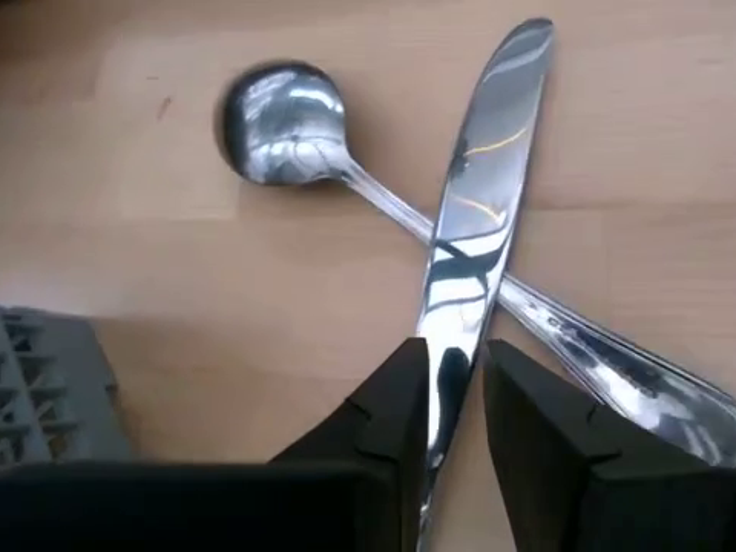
1. In this image, which is closer: the knife at column 482, row 200 or the spoon at column 282, row 118?
The knife.
